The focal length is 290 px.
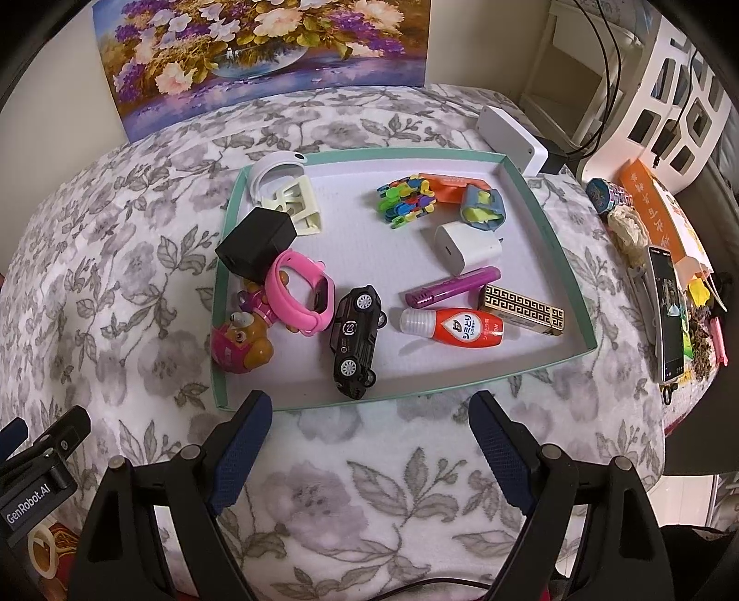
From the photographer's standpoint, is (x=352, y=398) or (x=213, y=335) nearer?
(x=213, y=335)

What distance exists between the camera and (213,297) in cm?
18.6

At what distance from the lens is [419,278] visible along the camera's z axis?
22.6 centimetres

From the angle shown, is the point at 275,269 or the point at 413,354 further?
the point at 413,354

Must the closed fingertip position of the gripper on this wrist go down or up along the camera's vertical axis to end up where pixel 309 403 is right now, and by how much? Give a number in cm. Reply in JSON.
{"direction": "down", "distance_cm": 2.3}

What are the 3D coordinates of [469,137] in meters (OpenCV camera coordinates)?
(0.137, -0.244, 0.312)

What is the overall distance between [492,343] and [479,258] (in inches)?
2.65

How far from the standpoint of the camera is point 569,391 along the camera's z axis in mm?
193

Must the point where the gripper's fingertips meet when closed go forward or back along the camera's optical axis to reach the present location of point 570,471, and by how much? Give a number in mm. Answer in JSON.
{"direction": "back", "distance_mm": 72}

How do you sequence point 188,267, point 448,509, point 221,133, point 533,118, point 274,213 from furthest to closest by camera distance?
point 533,118 > point 221,133 > point 188,267 > point 274,213 > point 448,509

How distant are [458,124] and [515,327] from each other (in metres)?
0.306

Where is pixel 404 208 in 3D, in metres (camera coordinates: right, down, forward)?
(0.029, -0.088, 0.217)

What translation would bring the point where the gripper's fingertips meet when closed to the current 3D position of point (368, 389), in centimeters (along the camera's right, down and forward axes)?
(-0.1, 1.4, 6.4)

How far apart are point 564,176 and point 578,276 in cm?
18.7

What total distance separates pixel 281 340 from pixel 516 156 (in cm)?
33.6

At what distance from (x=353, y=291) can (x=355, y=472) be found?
123 mm

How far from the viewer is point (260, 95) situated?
35.5cm

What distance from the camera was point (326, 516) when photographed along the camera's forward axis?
6.28 inches

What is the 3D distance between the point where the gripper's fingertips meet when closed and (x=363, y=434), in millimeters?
70

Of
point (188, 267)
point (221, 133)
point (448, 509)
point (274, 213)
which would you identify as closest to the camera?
point (448, 509)

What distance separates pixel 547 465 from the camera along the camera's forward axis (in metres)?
0.062

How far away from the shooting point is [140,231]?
0.250 m

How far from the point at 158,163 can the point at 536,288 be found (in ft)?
1.723

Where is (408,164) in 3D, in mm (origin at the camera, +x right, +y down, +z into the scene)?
(43, -163, 269)

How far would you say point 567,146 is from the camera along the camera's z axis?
1.138ft

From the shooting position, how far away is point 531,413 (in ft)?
0.616

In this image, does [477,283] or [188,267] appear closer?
[477,283]
